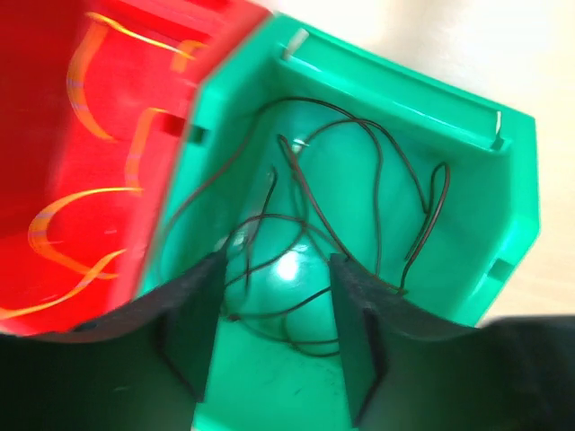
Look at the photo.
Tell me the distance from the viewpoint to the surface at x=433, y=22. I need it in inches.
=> approximately 6.8 inches
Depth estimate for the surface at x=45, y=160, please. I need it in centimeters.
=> approximately 22.4 centimeters
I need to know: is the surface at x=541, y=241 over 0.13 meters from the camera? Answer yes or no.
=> yes
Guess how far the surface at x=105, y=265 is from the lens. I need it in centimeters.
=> approximately 23.0 centimeters
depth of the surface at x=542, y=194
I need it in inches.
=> approximately 7.2 inches
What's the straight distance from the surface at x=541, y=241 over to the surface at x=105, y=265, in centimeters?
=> approximately 26.1 centimeters
